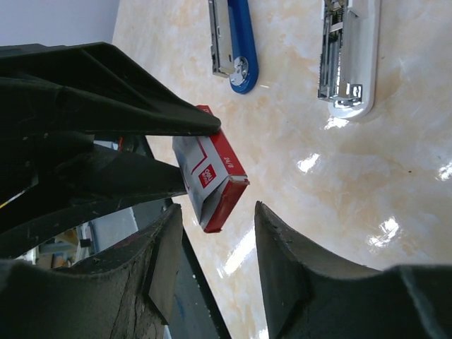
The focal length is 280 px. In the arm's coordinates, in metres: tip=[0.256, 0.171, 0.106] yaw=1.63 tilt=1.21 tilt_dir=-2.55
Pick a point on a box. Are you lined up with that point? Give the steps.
Box: at (215, 179)
Going straight down, the gripper lands at: (219, 209)
Offset right in the picture ≈ 0.010 m
Offset up in the picture ≈ 0.015 m
Picture right, in the arm's axes = (cos(yaw), sin(yaw)) = (cos(1.63), sin(1.63)) = (-0.059, 0.998)
Picture up, in the arm's axes = (-sin(yaw), cos(yaw)) = (-0.998, -0.059)
Move = offset right * picture right + offset up * picture up = 0.010 * (-0.059, 0.998) + 0.015 * (-0.998, -0.059) = (-0.016, 0.009) m
Target = tip + move = (0.256, 0.171) + (-0.016, 0.009) = (0.240, 0.180) m
Length of the move = sqrt((-0.016)^2 + 0.009^2) = 0.018 m
Lined up (within 0.02 m)? 0.018 < 0.02, so yes
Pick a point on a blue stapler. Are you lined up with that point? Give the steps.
Blue stapler: at (234, 56)
Going straight down, the gripper lands at: (219, 209)
Offset right in the picture ≈ -0.090 m, ignoring height (the point only appears right of the landing spot because of the viewpoint)
Offset up in the picture ≈ 0.146 m
Picture right, in the arm's axes = (cos(yaw), sin(yaw)) = (cos(1.63), sin(1.63)) = (-0.059, 0.998)
Picture up, in the arm's axes = (-sin(yaw), cos(yaw)) = (-0.998, -0.059)
Move = offset right * picture right + offset up * picture up = -0.090 * (-0.059, 0.998) + 0.146 * (-0.998, -0.059) = (-0.140, -0.098) m
Target = tip + move = (0.256, 0.171) + (-0.140, -0.098) = (0.116, 0.073) m
Length of the move = sqrt((-0.140)^2 + (-0.098)^2) = 0.171 m
Lined up (within 0.02 m)? 0.171 >= 0.02, so no
